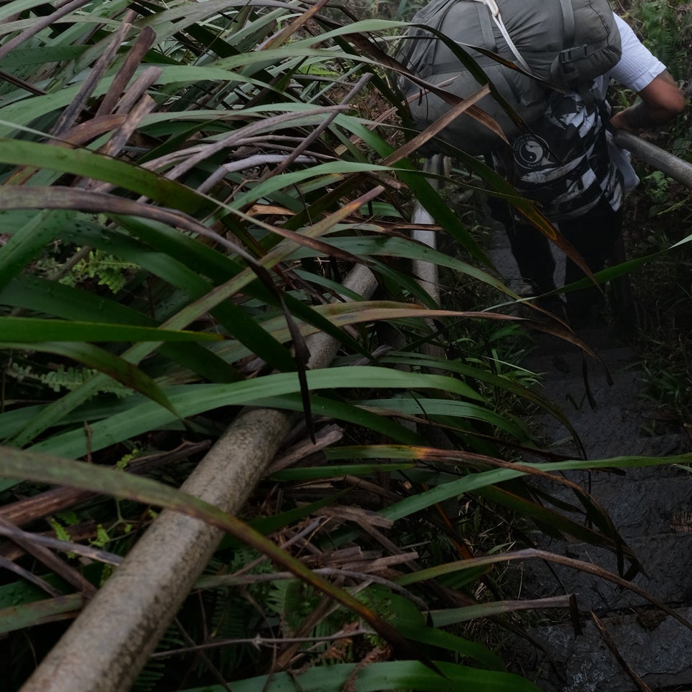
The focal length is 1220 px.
* **camera-to-gray backpack distance:** 10.5ft
* **distance between the gray backpack near <519, 36> and the hiker seen from behind near <543, 99>:** 0.7ft
* **the hiker seen from behind distance from viewpoint:** 11.0ft
